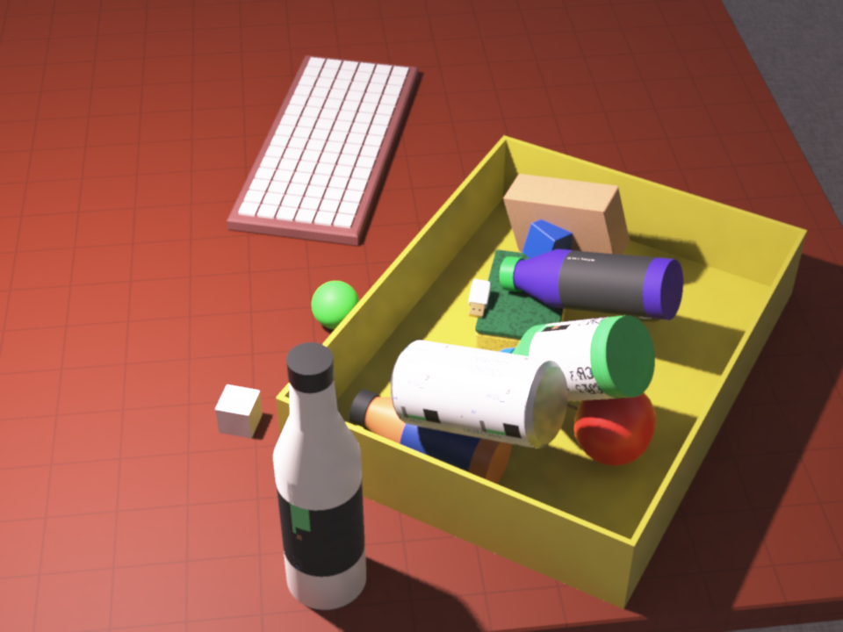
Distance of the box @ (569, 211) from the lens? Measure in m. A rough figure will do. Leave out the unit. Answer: 1.2
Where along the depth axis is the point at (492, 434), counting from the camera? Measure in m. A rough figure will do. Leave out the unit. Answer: 1.0
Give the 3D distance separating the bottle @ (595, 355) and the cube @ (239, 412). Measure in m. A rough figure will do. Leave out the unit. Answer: 0.3
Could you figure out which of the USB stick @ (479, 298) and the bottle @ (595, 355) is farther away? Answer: USB stick
